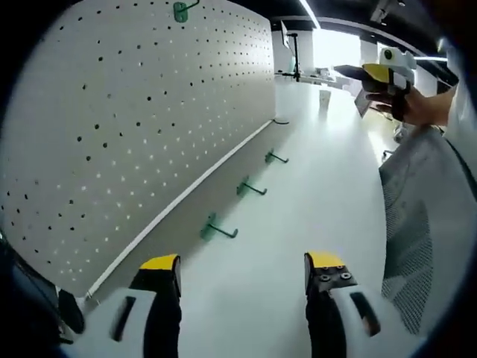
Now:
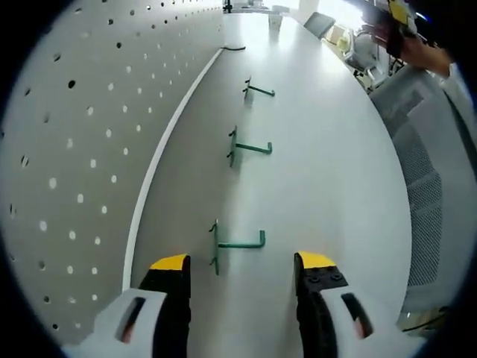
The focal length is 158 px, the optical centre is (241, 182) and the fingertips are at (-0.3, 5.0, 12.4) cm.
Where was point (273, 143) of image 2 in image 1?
[270, 190]
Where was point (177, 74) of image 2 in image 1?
[227, 135]
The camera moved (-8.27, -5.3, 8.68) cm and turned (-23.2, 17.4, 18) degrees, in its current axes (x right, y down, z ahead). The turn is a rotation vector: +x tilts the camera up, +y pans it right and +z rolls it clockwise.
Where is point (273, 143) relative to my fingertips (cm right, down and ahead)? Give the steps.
Same point in image 1: (270, 190)
Lens distortion: small
Without the rotation = (270, 190) rotated by (23.2, -17.4, -18) degrees = (212, 122)
Parallax in x = 212 - 273 = -61 px
Pixels from centre = 212 - 241 = -29 px
Depth = (focal length · move right - pixels from centre · move ahead) / parallax = (158 · (-8.27) - (-29) · 8.68) / (-61) = (-1306.66 - (-251.72)) / (-61) = -1054.94 / (-61) = 17.3 cm
Right of the camera ≈ 3.7 cm
Down from the camera ≈ -4.4 cm
Offset = (right, down, depth) - fingertips = (3.7, -4.4, 17.3) - (-0.3, 5.0, 12.4) = (4.0, -9.4, 4.9) cm
Is that point where the fingertips would close? no
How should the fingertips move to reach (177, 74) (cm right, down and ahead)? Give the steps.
Same point in image 1: (227, 135)
Lens distortion: too large to triangulate
Estimated depth ≈ 15.4 cm
Right of the camera ≈ -8.1 cm
Down from the camera ≈ -13.6 cm
Offset = (right, down, depth) - fingertips = (-8.1, -13.6, 15.4) - (-0.3, 5.0, 12.4) = (-7.8, -18.6, 3.0) cm
Is that point where the fingertips would close? no
